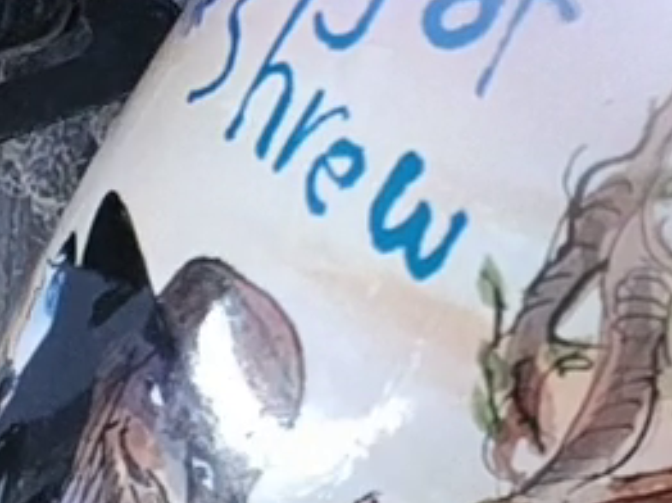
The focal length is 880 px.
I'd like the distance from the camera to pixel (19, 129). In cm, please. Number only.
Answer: 15.4
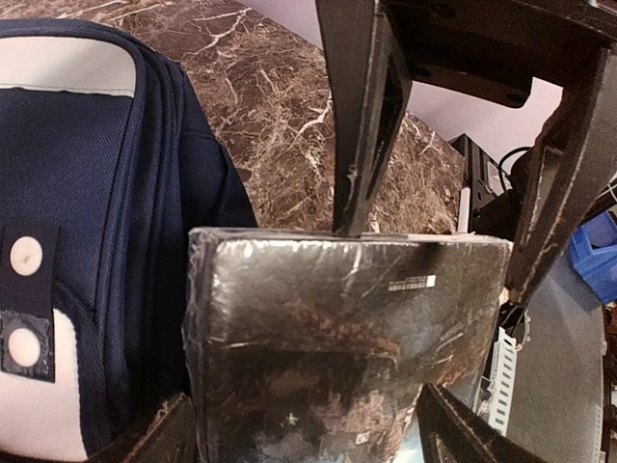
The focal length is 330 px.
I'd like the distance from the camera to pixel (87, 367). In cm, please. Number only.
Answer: 9.8
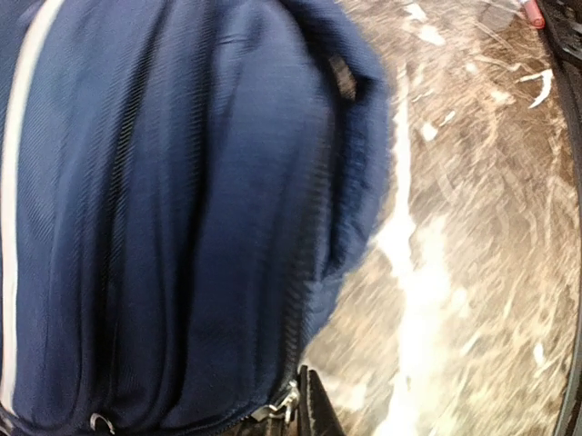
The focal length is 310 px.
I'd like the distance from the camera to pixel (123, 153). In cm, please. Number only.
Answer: 12.5
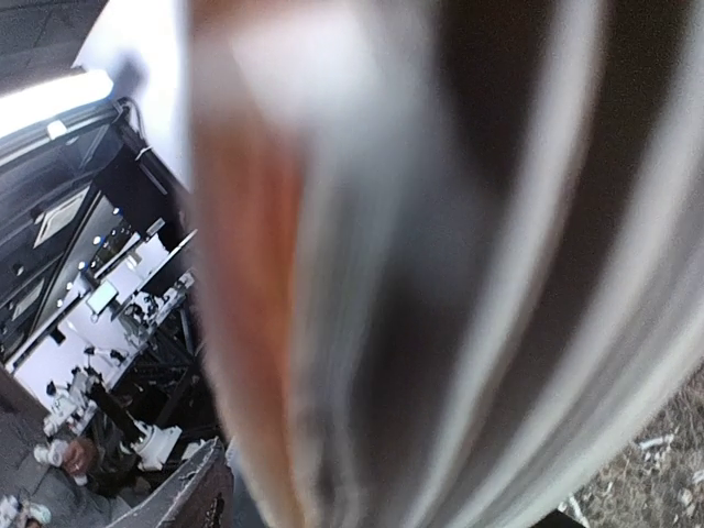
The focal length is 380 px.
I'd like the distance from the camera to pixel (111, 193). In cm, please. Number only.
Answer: 80.0
